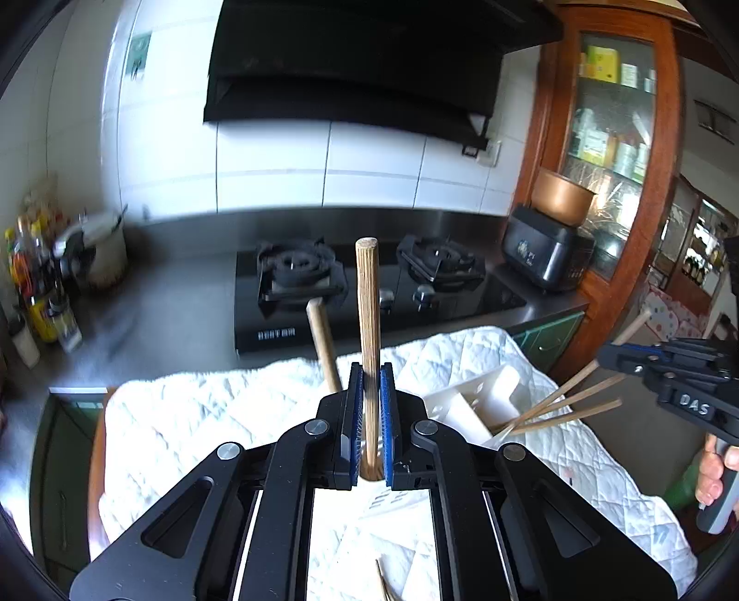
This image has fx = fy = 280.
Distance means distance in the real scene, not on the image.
The segment joining the spot at (179, 174) and the spot at (230, 254) has a length of 29.4 cm.
The camera is separated from the spot at (179, 174) by 61.4 cm.
From the lens, the spot at (513, 315) is about 68.4 cm away.
The depth of the spot at (159, 351) is 41.2 cm.
The 3D distance between the spot at (497, 368) and the spot at (499, 405) comes to 4.9 cm.
Seen from the camera, the spot at (497, 368) lies at a depth of 27.2 cm.
The depth of the spot at (230, 254) is 74.8 cm.
